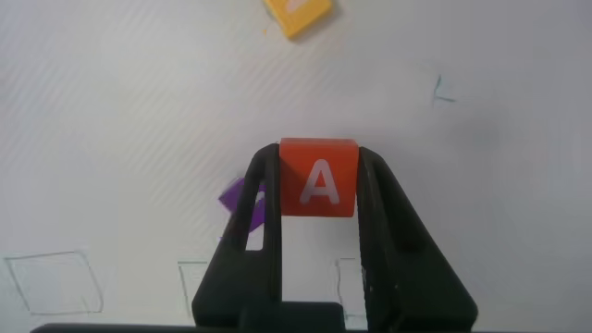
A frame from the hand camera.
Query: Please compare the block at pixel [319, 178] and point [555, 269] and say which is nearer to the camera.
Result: block at pixel [319, 178]
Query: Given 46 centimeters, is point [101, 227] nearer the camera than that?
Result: yes
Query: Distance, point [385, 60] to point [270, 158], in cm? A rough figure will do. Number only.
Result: 11
